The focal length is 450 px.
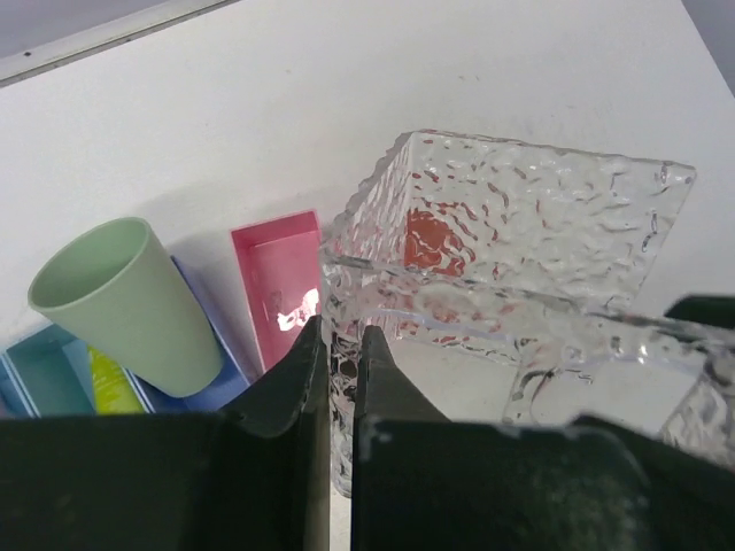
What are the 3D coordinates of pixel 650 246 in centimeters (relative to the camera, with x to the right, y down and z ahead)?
(9.5, -1.1, 14.9)

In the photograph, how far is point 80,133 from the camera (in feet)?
1.435

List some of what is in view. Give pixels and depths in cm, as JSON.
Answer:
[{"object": "tray", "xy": [517, 230], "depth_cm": 16.1}, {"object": "pink box", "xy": [278, 288], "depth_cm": 43.0}, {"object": "pale green cup", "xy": [128, 303], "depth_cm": 28.0}]

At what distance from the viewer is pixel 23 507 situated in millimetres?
30

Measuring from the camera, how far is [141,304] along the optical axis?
0.286 m

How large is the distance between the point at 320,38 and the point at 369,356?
0.451 m

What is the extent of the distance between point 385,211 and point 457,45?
0.417m

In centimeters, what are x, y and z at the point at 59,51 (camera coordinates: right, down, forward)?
(-31.0, -23.3, 45.2)

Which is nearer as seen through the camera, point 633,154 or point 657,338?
point 657,338

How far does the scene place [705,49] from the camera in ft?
1.629

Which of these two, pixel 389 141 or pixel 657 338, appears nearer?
pixel 657 338

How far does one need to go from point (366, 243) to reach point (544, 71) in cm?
45.5

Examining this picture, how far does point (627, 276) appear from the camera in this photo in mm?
158

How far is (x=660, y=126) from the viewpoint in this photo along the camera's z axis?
48.2cm

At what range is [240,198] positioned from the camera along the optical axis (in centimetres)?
44.1

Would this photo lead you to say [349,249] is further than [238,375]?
No

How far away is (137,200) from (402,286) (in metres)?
0.415

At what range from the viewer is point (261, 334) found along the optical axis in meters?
0.380
